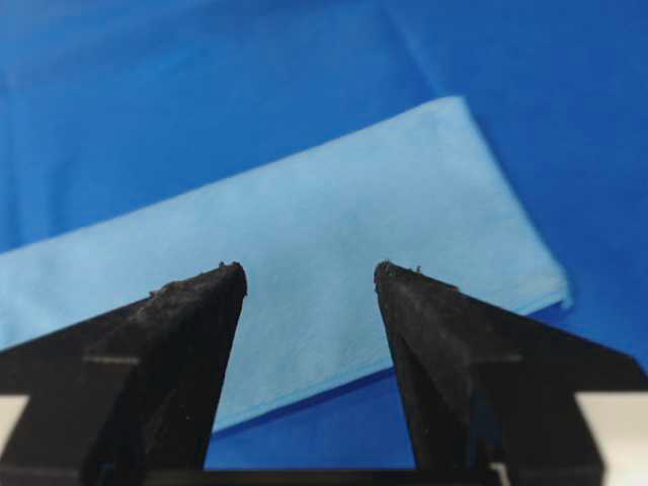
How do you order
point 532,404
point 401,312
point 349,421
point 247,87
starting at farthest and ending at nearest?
1. point 247,87
2. point 349,421
3. point 401,312
4. point 532,404

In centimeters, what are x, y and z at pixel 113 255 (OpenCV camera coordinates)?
(-11.7, 0.2, 37.4)

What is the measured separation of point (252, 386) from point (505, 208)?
16.5cm

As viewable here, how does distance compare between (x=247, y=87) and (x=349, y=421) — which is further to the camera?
(x=247, y=87)

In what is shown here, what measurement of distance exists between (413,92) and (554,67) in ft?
0.297

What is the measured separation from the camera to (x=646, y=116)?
38.5 centimetres

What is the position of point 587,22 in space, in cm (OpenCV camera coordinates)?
(17.9, -15.3, 43.9)

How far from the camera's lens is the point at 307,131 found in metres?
0.414

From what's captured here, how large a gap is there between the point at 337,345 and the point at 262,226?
0.287 feet

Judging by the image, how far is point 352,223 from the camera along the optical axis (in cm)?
36.5

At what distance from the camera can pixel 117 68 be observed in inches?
18.71

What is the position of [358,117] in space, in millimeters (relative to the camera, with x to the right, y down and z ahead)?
(25, -85, 415)

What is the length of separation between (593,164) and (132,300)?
0.266 metres

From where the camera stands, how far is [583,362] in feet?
0.278

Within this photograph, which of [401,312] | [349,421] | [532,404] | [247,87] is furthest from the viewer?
[247,87]

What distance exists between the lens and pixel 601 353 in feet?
0.286

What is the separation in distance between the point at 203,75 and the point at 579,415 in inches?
16.75

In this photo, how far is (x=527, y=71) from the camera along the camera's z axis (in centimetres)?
41.9

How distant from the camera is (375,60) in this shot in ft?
1.459

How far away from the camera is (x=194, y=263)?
362 mm

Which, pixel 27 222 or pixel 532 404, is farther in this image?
pixel 27 222

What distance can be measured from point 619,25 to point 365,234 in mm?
234

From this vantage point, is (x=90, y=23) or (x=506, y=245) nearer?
(x=506, y=245)
